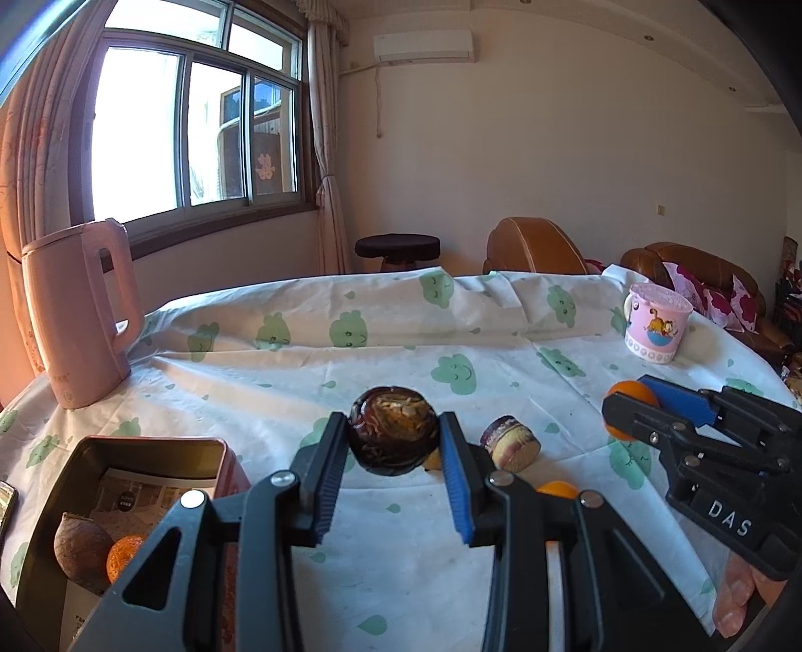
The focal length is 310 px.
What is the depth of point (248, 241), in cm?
147.4
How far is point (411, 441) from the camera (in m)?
0.106
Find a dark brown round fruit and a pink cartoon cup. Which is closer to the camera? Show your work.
Dark brown round fruit: pixel (393, 429), depth ≈ 10.6 cm
Pink cartoon cup: pixel (654, 321), depth ≈ 27.6 cm
Comparison: 10.6 < 27.6
Closer to the camera: dark brown round fruit
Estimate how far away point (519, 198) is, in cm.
204.4
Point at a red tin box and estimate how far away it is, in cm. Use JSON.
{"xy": [150, 446], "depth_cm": 15.1}
